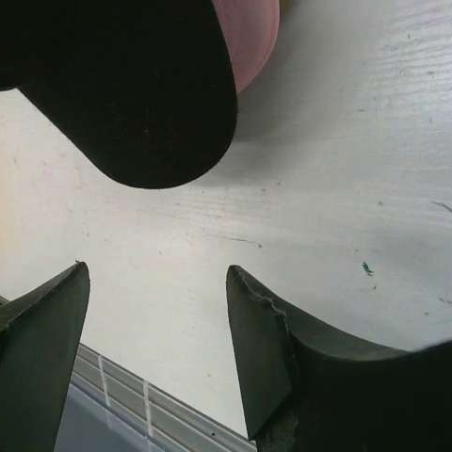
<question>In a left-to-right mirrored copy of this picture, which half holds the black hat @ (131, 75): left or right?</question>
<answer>Right</answer>
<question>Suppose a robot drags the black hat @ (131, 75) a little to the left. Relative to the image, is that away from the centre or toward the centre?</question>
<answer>Away from the centre</answer>
